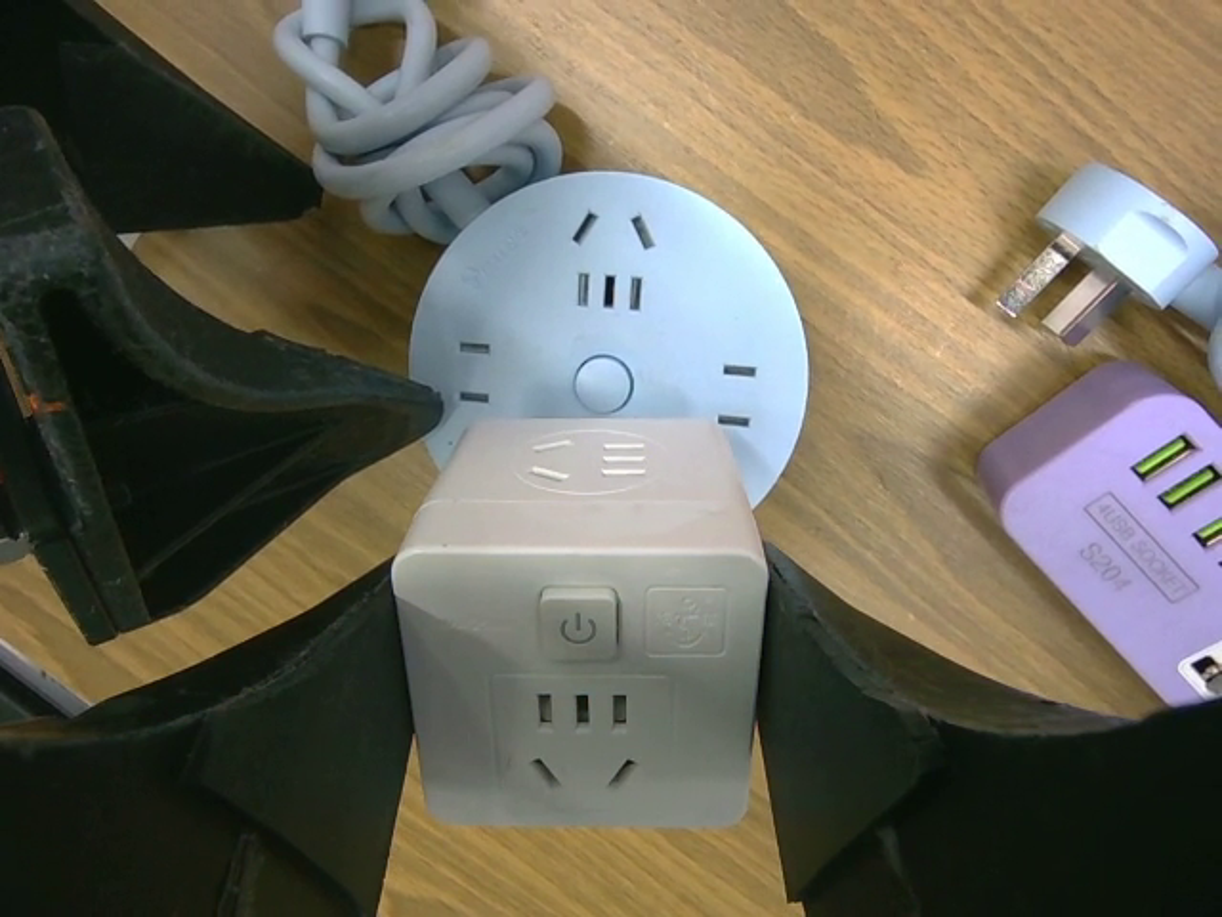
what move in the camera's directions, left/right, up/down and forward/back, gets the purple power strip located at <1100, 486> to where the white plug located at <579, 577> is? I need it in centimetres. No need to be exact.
Left 12 cm / down 1 cm / back 6 cm
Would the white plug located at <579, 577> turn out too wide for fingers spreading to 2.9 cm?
Yes
